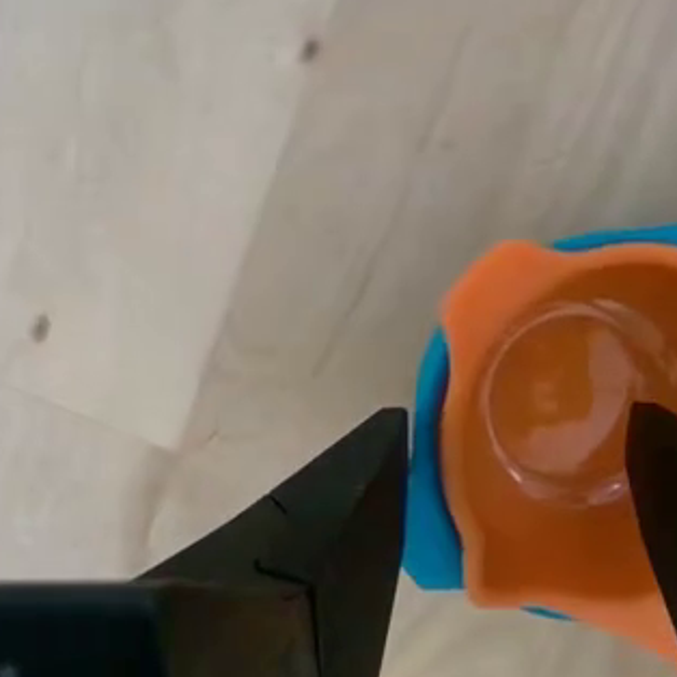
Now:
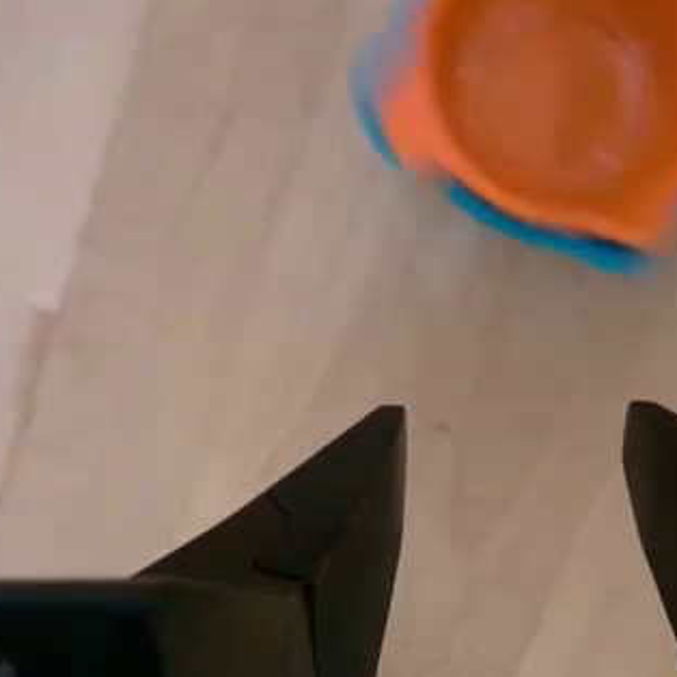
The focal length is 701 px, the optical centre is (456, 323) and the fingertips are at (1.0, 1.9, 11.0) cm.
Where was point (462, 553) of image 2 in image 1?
out of view
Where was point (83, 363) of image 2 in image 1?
[196, 511]
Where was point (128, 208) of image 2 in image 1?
[261, 341]
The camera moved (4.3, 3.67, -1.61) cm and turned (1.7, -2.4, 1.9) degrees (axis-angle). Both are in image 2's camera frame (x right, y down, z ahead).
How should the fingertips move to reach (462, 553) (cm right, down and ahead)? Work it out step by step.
Match in image 1: out of view, so can't triangulate
Depth by eye ≈ 16.6 cm
Right of the camera = (x - centre x) × depth / focal length = (462 - 456) × 16.6 / 701 = 0.1 cm
Down from the camera = (y - centre y) × depth / focal length = (553 - 323) × 16.6 / 701 = 5.4 cm
Offset = (right, down, depth) - fingertips = (0.1, 5.4, 16.6) - (1.0, 1.9, 11.0) = (-0.9, 3.5, 5.6) cm
Between the fingers? no
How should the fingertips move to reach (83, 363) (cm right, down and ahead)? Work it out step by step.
Match in image 1: (196, 511)
Lens distortion: small
Corrected for the turn = (196, 511) rotated by (-1.7, 2.4, -1.9) degrees = (233, 539)
Parallax in y = 539 - 363 = 176 px
Pixels from centre = 539 - 323 = 216 px
Depth = (focal length × move down - pixels from centre × move ahead) / parallax = (701 × 3.67 - 216 × (-1.61)) / 176 = (2572.67 - (-347.76)) / 176 = 2920.43 / 176 = 16.6 cm
Right of the camera = (x - centre x) × depth / focal length = (83 - 456) × 16.6 / 701 = -8.8 cm
Down from the camera = (y - centre y) × depth / focal length = (363 - 323) × 16.6 / 701 = 0.9 cm
Offset = (right, down, depth) - fingertips = (-8.8, 0.9, 16.6) - (1.0, 1.9, 11.0) = (-9.8, -1.0, 5.6) cm
Between the fingers? no
